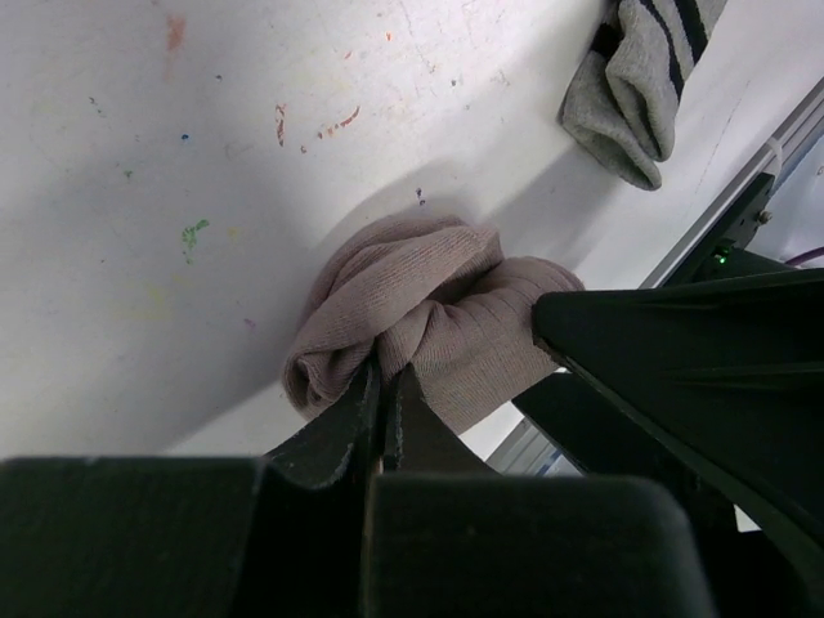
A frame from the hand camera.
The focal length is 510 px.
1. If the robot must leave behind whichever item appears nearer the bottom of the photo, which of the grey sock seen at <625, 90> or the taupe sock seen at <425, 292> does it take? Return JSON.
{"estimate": "the grey sock"}
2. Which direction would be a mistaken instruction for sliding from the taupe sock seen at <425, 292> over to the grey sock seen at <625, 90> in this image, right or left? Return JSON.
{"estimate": "left"}
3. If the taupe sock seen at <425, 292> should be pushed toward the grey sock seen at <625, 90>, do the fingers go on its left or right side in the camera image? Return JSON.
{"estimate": "left"}
